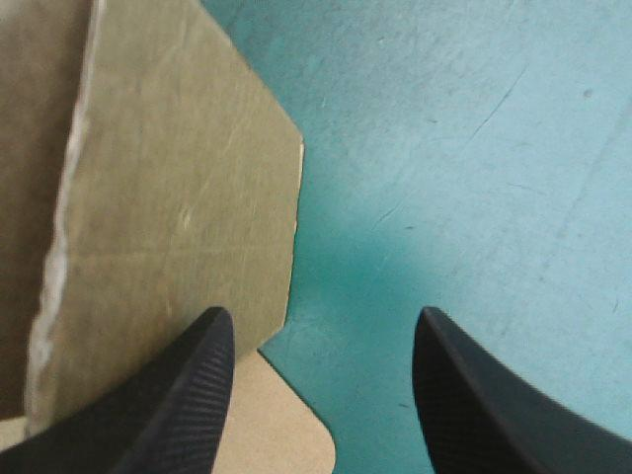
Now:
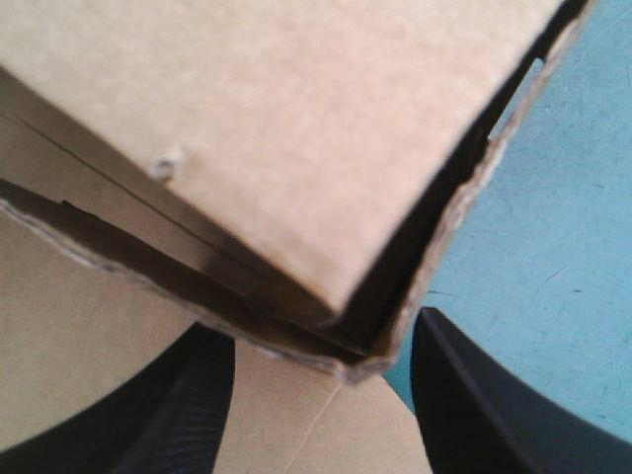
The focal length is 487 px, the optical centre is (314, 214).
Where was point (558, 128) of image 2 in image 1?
[392, 62]
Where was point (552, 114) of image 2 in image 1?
[386, 46]
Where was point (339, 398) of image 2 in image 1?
hidden
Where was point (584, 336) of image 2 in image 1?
[414, 270]
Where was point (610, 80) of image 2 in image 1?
[446, 2]
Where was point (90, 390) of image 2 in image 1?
out of view
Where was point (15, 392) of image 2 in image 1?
out of view
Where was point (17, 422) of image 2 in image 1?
out of view
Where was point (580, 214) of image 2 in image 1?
[413, 151]
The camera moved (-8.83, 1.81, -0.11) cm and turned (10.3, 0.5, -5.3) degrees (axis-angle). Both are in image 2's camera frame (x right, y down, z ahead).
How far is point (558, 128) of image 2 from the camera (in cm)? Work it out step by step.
In image 1: (392, 62)
Lens distortion: small
Corrected for the turn = (392, 62) rotated by (-10.3, -0.5, 5.3) degrees = (394, 161)
Parallax in x = 394 - 558 = -164 px
Pixels from centre = 394 - 314 = 80 px
Depth = (focal length * move right - pixels from centre * move ahead) / parallax = (487 * (-8.83) - 80 * (-0.11)) / (-164) = (-4300.21 - (-8.8)) / (-164) = -4291.41 / (-164) = 26.2 cm
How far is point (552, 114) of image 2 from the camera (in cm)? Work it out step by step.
In image 1: (386, 46)
Lens distortion: small
Corrected for the turn = (386, 46) rotated by (-10.3, -0.5, 5.3) degrees = (389, 146)
Parallax in x = 389 - 552 = -163 px
Pixels from centre = 389 - 314 = 75 px
Depth = (focal length * move right - pixels from centre * move ahead) / parallax = (487 * (-8.83) - 75 * (-0.11)) / (-163) = (-4300.21 - (-8.25)) / (-163) = -4291.96 / (-163) = 26.3 cm
